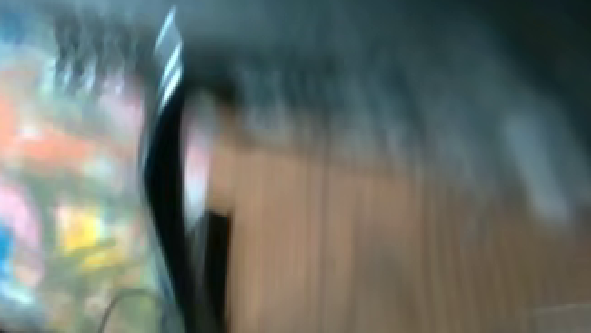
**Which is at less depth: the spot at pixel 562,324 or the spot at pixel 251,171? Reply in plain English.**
Going with the spot at pixel 562,324.

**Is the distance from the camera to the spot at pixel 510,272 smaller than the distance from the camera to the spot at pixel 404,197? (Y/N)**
Y

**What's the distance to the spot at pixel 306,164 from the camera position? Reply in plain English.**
40.0 centimeters.

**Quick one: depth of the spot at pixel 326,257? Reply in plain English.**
Roughly 33.4 centimeters from the viewpoint.

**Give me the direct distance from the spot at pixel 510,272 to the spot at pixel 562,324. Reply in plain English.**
It's about 3.0 centimeters.

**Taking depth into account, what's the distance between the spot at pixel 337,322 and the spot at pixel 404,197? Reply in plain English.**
Approximately 7.2 centimeters.

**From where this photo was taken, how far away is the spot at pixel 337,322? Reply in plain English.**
Looks like 30.2 centimeters.

